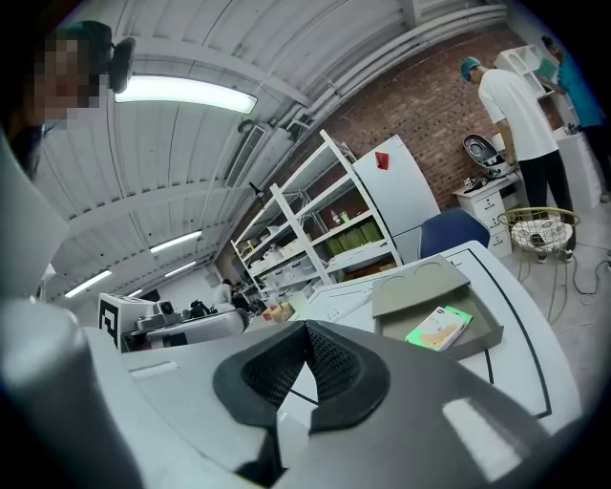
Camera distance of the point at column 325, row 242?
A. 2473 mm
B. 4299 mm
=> A.
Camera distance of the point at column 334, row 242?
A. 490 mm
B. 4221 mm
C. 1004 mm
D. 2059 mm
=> D.
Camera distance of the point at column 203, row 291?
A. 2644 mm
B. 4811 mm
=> B.
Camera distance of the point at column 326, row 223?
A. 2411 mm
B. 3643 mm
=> A.
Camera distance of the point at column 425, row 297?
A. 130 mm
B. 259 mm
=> B.
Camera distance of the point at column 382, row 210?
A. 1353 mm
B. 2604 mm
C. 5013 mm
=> A.
